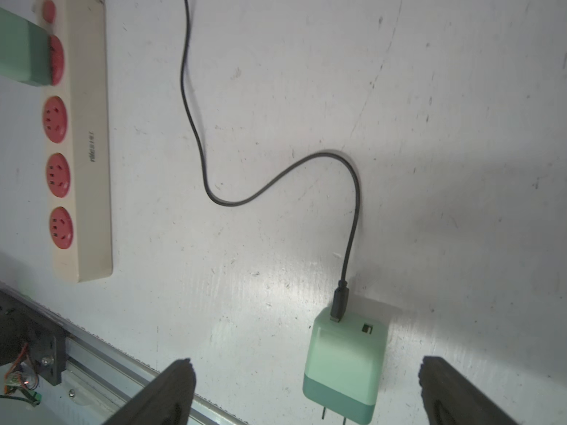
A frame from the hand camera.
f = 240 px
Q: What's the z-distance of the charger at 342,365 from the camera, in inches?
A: Around 4.9 in
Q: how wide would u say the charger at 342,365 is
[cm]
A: Around 3.8 cm
